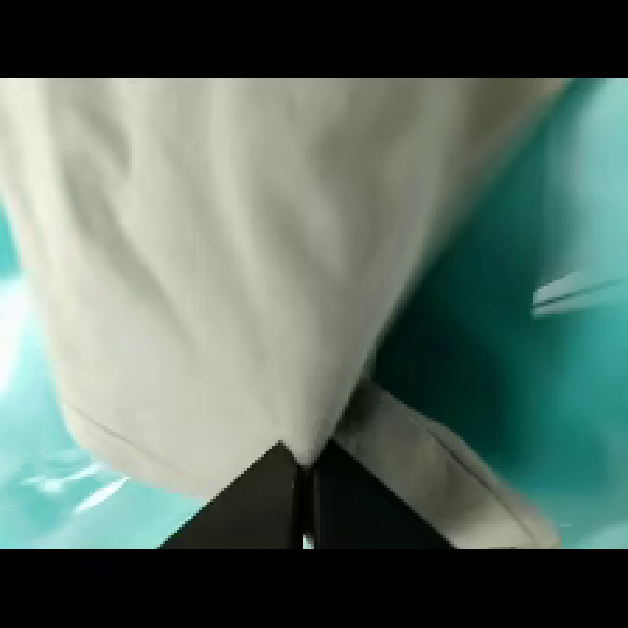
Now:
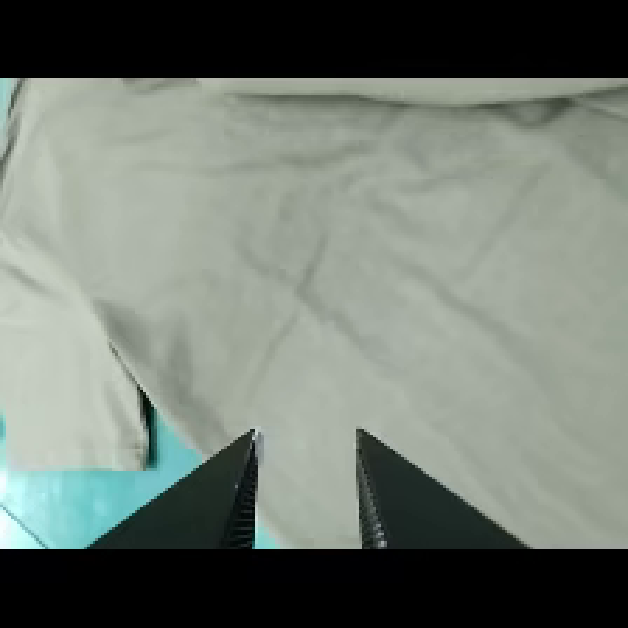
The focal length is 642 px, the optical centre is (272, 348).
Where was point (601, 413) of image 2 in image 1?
out of view
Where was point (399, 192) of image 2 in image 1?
out of view
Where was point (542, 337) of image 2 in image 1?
out of view
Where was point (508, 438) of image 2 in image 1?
out of view
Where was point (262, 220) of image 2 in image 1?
out of view
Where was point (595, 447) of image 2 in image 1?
out of view
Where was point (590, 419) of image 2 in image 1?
out of view
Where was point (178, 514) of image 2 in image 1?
on the gripper
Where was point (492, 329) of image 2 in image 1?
out of view
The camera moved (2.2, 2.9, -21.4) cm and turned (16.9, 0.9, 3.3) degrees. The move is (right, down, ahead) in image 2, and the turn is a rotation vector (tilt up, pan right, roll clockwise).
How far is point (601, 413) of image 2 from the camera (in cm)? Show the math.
Match in image 1: out of view, so can't triangulate
Depth ≈ 31.6 cm
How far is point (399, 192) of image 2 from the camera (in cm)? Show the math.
Match in image 1: out of view, so can't triangulate
Depth ≈ 35.2 cm
